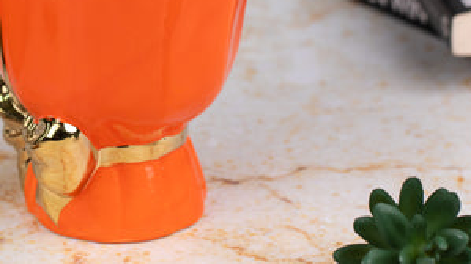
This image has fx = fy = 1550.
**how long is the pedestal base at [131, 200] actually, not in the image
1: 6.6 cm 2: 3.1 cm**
1

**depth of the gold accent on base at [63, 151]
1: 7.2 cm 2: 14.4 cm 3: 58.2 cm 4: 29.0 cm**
3

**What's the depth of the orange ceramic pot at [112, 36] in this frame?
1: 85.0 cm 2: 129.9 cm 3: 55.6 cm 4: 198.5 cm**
3

